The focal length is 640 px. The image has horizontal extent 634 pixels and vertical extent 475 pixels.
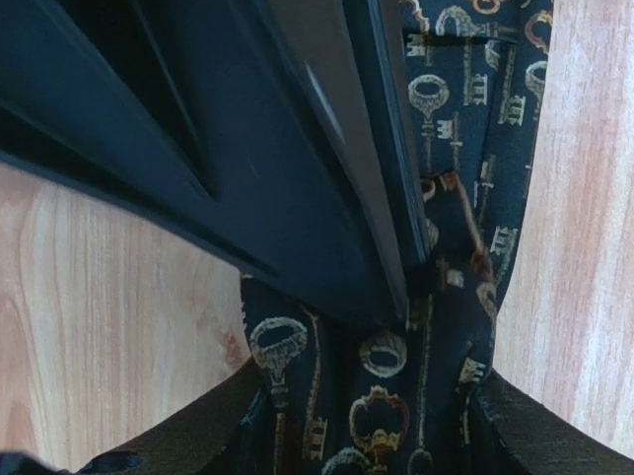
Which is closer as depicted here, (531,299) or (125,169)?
(125,169)

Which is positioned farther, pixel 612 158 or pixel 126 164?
pixel 612 158

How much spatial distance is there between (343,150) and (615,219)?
0.305 ft

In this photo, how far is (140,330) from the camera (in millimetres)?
163

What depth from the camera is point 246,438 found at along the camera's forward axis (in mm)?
85

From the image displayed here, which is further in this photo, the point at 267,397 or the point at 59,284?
the point at 59,284

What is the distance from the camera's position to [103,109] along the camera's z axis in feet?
0.259

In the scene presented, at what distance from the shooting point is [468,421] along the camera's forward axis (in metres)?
0.098

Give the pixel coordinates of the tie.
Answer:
(386,435)

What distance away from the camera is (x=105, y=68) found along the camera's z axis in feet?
0.238

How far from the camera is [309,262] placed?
0.314 ft

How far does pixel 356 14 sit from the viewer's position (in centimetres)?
8.5

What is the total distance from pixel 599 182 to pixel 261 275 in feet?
0.284

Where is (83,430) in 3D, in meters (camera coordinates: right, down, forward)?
(-0.060, 0.050, 0.169)

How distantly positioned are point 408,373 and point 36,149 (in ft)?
0.215

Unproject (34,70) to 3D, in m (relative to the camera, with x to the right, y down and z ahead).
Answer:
(-0.032, -0.019, 0.077)

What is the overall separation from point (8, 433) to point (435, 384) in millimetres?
122

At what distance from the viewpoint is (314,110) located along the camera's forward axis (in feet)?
0.235
